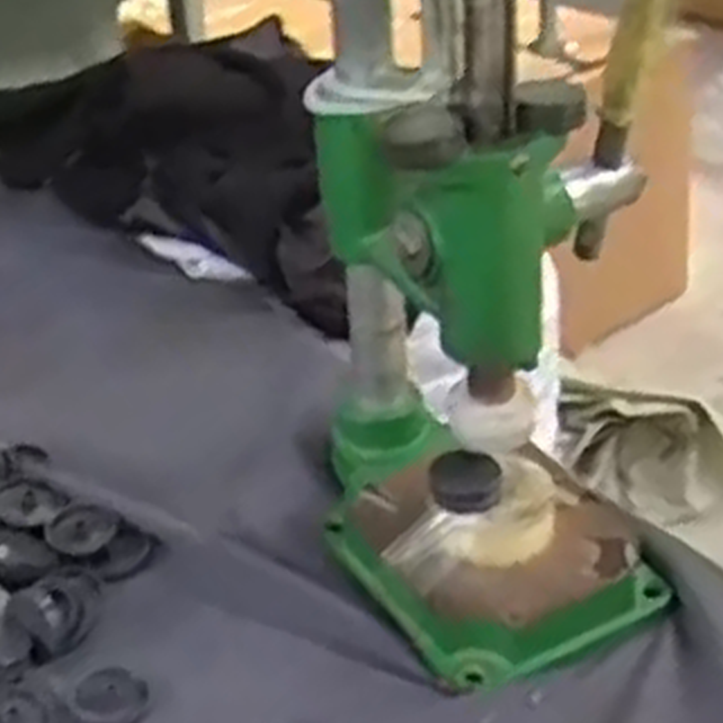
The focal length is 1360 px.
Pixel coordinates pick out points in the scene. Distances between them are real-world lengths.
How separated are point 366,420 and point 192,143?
0.342 m

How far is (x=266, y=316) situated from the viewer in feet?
2.893

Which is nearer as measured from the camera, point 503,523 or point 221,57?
point 503,523

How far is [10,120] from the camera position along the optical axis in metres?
1.042

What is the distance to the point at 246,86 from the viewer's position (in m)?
0.978

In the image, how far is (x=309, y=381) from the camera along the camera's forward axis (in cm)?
79.7

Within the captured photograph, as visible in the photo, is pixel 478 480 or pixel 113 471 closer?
pixel 478 480

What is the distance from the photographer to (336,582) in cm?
65.3

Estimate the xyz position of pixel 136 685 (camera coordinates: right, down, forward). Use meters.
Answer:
(-0.098, 0.140, 0.606)

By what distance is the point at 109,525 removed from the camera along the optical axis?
2.242 feet

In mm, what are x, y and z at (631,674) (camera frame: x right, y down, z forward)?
(119, 137, 600)

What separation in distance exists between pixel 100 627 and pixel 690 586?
271 millimetres

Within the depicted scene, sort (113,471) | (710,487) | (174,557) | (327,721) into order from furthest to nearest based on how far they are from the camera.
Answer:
(710,487) → (113,471) → (174,557) → (327,721)

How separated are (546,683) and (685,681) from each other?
6.1 centimetres

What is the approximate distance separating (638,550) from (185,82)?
1.694ft

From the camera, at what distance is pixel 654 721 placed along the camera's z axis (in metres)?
0.575

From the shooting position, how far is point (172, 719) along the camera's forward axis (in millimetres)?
585

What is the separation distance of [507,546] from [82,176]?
542mm

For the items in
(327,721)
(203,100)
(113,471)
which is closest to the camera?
(327,721)

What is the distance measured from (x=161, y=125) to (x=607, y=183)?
0.460m

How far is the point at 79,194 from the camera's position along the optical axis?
1.028 m

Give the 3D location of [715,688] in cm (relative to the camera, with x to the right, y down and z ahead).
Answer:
(15.2, 14.0, 58.5)

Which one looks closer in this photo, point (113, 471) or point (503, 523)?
point (503, 523)
